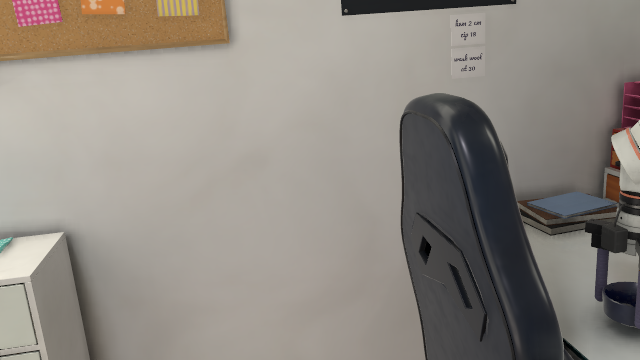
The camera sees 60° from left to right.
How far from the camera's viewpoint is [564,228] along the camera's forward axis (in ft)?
4.146

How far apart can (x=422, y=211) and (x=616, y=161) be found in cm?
68.9

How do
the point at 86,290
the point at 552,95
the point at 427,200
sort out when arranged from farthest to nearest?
the point at 552,95
the point at 86,290
the point at 427,200

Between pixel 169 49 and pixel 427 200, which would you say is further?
pixel 169 49

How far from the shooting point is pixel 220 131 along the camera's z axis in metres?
1.261

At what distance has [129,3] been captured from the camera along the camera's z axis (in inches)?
45.35

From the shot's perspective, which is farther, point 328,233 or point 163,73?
point 328,233

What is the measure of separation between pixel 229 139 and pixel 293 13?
0.314 metres

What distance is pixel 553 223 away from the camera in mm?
1270

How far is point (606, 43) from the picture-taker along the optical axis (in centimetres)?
137.5

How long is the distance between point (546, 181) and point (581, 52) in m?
0.330

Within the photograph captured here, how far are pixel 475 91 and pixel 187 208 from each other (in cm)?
74.0

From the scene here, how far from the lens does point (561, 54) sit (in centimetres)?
136.1

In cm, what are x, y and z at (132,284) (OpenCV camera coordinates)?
(-44.1, 24.6, 131.1)

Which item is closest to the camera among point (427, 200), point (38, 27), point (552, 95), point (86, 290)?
point (427, 200)

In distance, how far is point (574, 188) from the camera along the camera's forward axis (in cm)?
145.9

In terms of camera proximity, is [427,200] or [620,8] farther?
[620,8]

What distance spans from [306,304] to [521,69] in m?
0.784

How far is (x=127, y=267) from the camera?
1.299 meters

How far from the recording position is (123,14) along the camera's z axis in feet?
3.789

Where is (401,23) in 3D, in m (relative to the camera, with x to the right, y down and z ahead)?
(0.186, -0.358, 1.274)

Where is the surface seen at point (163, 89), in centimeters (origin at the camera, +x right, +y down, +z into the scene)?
(-34.2, -19.8, 121.7)

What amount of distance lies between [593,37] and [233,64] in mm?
877
